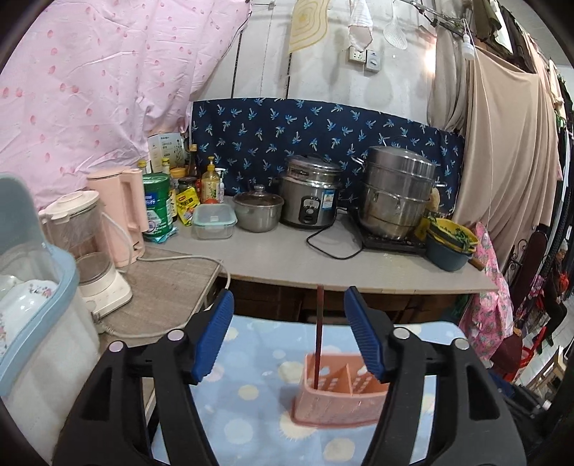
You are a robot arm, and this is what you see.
From the camera's point of view, is point (303, 202) or point (258, 158) farther away?
Point (258, 158).
Which is nearest the camera out of point (361, 137) and point (200, 295)?
Point (200, 295).
Which one is less deep in the scene, point (186, 65) or point (124, 155)?
Point (124, 155).
What's the depth of point (342, 238) in this frame? Roughly is fine.
84 cm.
